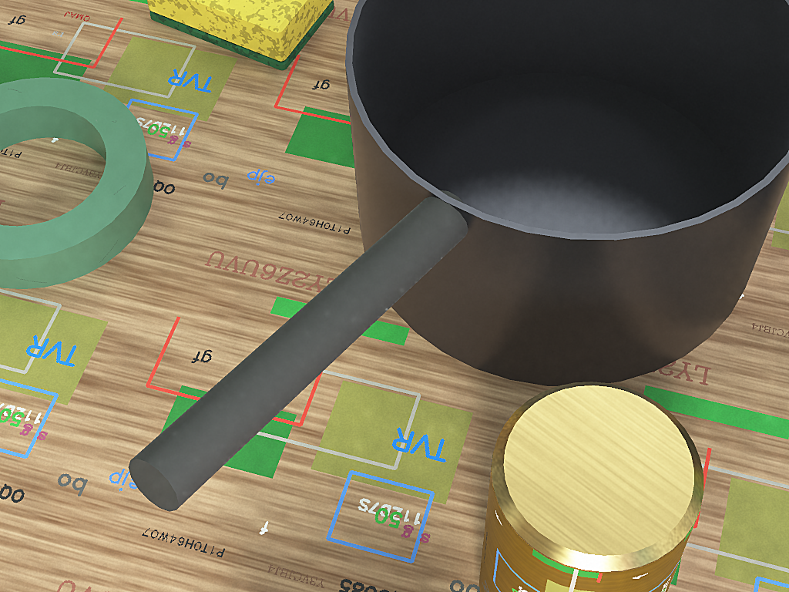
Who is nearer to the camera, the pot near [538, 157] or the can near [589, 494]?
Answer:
can
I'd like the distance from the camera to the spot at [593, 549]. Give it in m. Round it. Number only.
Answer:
0.46
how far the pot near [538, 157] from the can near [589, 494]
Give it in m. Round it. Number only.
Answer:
0.26
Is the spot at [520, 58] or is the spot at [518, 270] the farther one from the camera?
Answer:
spot at [520, 58]
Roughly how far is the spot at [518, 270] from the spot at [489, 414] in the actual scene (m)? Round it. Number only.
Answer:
0.09
